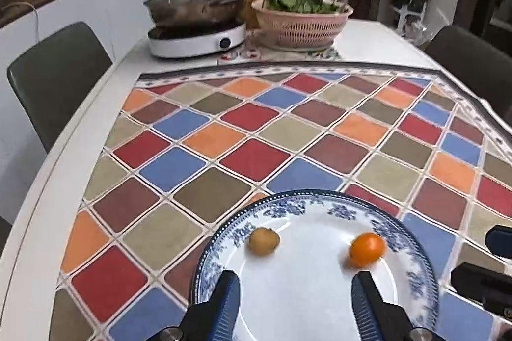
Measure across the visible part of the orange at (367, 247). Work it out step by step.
Actual size ≈ 3.6 cm
Edge pixels: (350, 262), (380, 237)
Apparent size = √((380 - 350)² + (262 - 237)²) = 39 px
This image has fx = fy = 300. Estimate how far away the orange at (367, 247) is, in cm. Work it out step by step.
Depth = focal length · actual size / apparent size = 300 · 3.6 / 39 = 27.7 cm
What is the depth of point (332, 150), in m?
0.397
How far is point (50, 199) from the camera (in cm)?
30.8
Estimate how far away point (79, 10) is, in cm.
96.1
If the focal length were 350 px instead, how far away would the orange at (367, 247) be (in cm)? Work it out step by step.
Depth = focal length · actual size / apparent size = 350 · 3.6 / 39 = 32.3 cm
